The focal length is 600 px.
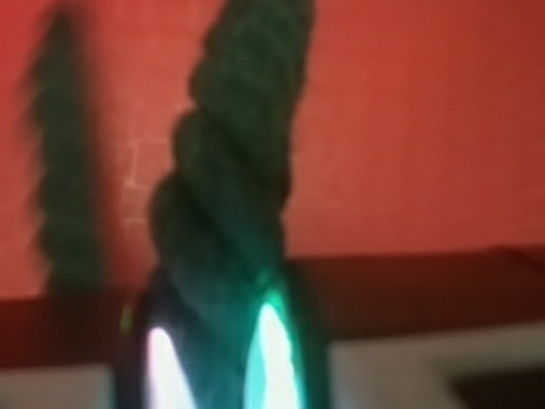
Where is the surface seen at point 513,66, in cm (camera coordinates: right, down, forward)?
(5.3, -3.0, 13.2)

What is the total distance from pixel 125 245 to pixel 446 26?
8.3 cm

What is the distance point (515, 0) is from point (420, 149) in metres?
0.041

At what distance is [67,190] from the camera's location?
11.9 centimetres

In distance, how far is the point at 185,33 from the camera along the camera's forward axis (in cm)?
12.2

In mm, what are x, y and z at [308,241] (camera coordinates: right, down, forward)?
(7, 8, 125)

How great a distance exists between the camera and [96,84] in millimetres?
119

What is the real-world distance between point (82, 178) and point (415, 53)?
76 millimetres

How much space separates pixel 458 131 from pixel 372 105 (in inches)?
0.78

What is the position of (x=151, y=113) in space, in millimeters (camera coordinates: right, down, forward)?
(-25, -19, 121)

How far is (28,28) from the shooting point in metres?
0.117

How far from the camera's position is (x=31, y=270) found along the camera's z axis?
118mm

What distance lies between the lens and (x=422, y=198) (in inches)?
5.07

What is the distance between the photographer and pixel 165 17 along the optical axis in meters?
0.121

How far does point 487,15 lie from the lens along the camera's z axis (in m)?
0.132

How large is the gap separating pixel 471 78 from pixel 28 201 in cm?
9.7

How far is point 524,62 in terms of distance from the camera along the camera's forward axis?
133 millimetres
